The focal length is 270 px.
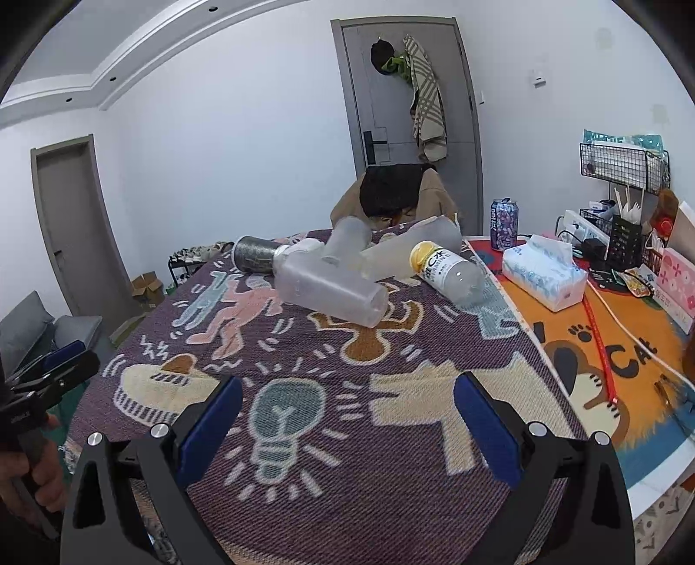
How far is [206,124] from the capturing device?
153.1 cm

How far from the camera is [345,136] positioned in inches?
61.74

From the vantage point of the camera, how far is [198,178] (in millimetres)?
1756

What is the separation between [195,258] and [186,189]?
0.60 meters

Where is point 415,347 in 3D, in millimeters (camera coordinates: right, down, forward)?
(80, 59, 306)

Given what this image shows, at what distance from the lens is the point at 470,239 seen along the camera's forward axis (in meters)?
0.62

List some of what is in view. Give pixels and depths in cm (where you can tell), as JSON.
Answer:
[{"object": "frosted clear cup", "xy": [332, 290]}, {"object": "patterned tablecloth", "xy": [347, 491], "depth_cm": 16.9}, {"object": "drink can", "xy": [504, 224], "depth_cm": 48.2}, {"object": "dark patterned cup", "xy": [252, 258], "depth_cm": 54.6}, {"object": "yellow-capped bottle", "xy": [447, 271], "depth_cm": 35.0}, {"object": "orange mat", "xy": [608, 347]}]

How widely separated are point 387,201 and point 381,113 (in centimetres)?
92.7

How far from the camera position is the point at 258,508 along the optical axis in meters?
0.16

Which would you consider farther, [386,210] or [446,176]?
[446,176]

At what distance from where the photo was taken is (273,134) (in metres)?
1.58

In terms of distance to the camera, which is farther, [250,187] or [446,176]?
[250,187]

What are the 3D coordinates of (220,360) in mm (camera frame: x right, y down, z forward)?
(-172, 86, 328)

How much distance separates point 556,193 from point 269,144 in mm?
1777

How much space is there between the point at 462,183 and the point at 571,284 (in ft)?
5.35

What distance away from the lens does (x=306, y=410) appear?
24.7 cm

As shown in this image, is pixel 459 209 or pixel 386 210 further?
pixel 459 209

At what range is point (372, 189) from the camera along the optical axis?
107.6 centimetres
